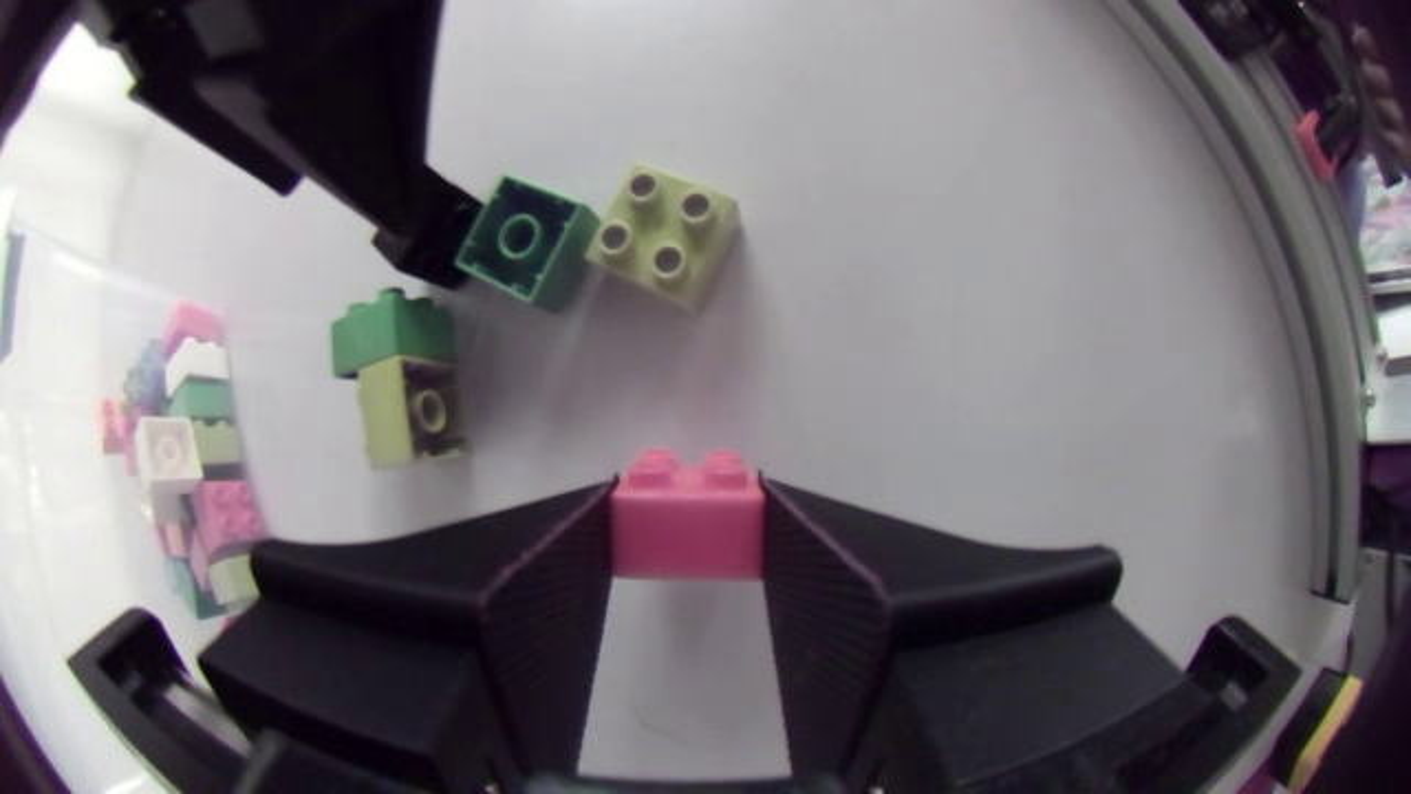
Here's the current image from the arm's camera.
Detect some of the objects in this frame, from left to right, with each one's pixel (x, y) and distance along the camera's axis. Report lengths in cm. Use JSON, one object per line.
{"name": "dark green toy brick", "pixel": [364, 336], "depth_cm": 13.0}
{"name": "light green toy brick", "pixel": [411, 409], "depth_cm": 13.0}
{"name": "dark green toy brick", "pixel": [530, 241], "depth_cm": 14.1}
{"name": "light green toy brick", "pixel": [669, 234], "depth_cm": 12.7}

